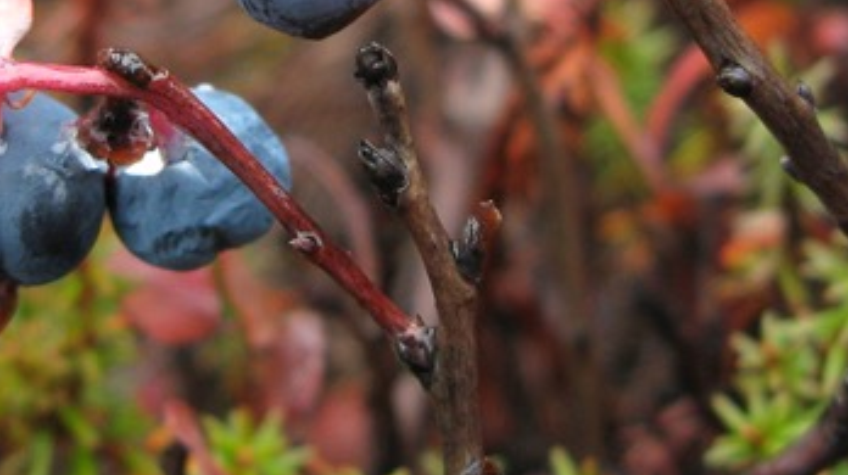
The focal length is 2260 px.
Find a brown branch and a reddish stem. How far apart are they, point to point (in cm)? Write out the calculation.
Brown branch: pixel (771, 103), depth ≈ 9.4 cm
Reddish stem: pixel (244, 166), depth ≈ 9.3 cm
Gap in the image plane ≈ 2.2 cm
Depth gap = 9.4 - 9.3 = 0.1 cm
Total distance = sqrt(gap in the image plane^2 + depth gap^2) = sqrt(2.2^2 + 0.1^2) = 2.2 cm
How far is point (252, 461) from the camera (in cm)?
12.1
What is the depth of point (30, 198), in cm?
9.5
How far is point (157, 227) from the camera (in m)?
0.098
